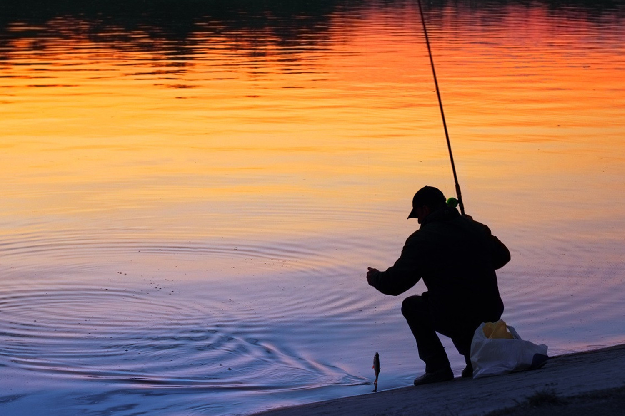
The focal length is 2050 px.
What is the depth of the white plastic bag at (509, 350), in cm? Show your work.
Edge pixels: (470, 348), (547, 348)
Actual size ≈ 38.4 cm
Apparent size = 547 − 470 = 77 px
Depth = focal length × actual size / apparent size = 2050 × 38.4 / 77 = 1022.3 cm
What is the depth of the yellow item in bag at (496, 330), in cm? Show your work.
Edge pixels: (482, 329), (509, 329)
Actual size ≈ 13.4 cm
Apparent size = 509 − 482 = 27 px
Depth = focal length × actual size / apparent size = 2050 × 13.4 / 27 = 1017.4 cm
